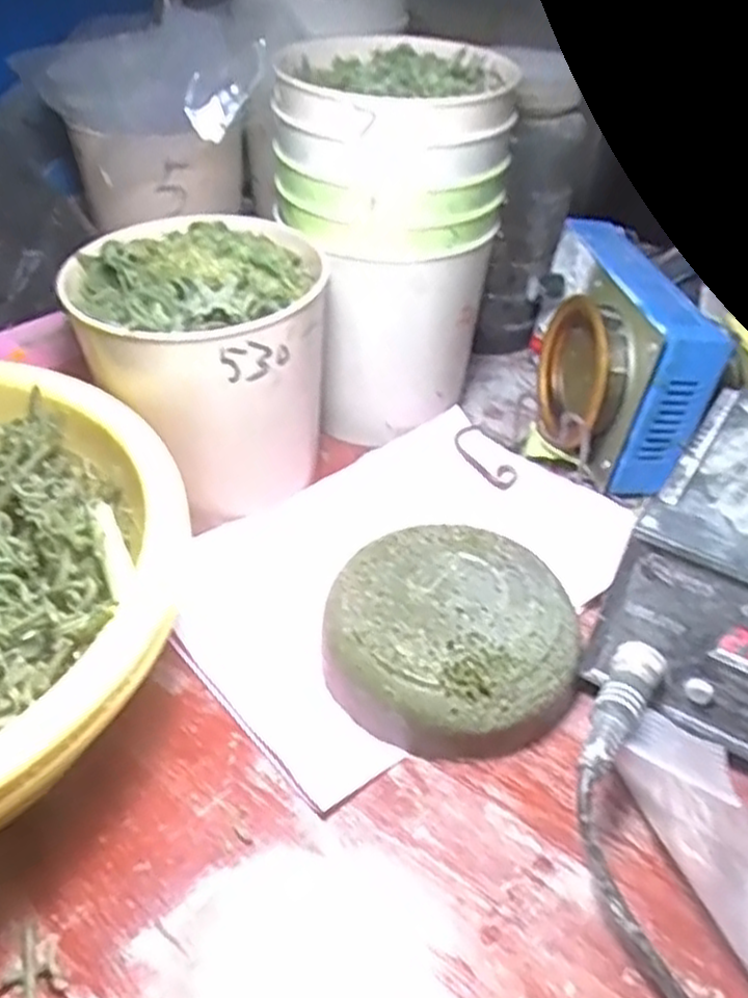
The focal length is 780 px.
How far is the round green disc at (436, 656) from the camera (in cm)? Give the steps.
Edges: (322, 642), (581, 642)
Actual size: about 10.9 cm
Size in pixels = 581 - 322 = 259 px
Distance from the camera = focal length * actual size / size in pixels = 780 * 10.9 / 259 = 32.8 cm
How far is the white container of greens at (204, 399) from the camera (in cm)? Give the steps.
Edges: (194, 215), (194, 532)
Actual size: about 15.3 cm
Size in pixels = 532 - 215 = 317 px
Distance from the camera = focal length * actual size / size in pixels = 780 * 15.3 / 317 = 37.6 cm
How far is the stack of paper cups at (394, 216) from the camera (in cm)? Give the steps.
Edges: (402, 34), (373, 448)
Actual size: about 21.9 cm
Size in pixels = sqrt((402 - 373)^2 + (448 - 34)^2) = 415 px
Distance from the camera = focal length * actual size / size in pixels = 780 * 21.9 / 415 = 41.2 cm
